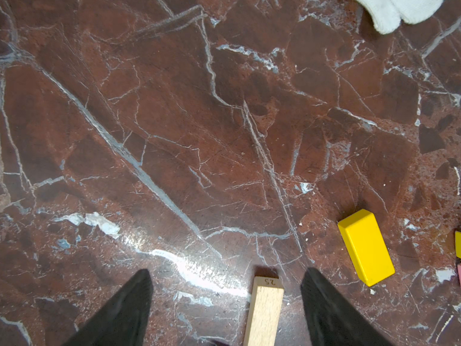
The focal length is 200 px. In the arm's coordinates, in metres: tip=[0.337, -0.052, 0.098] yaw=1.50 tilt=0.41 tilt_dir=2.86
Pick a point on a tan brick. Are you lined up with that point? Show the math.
Tan brick: at (265, 313)
Where the gripper would land: (218, 216)
Gap right in the image ≈ 0.040 m
Gap up in the image ≈ -0.079 m
Image right, in the arm's axes = (cos(yaw), sin(yaw)) = (cos(1.50), sin(1.50)) = (0.071, 0.997)
Image up, in the arm's axes = (-sin(yaw), cos(yaw)) = (-0.997, 0.071)
Move = gap right × image right + gap up × image up = 0.040 × (0.071, 0.997) + (-0.079) × (-0.997, 0.071) = (0.082, 0.034) m
Target = tip + move = (0.337, -0.052) + (0.082, 0.034) = (0.419, -0.018) m
Distance to move = √(0.082² + 0.034²) = 0.089 m
Lined up (within 0.02 m)? 0.089 ≥ 0.02, so no
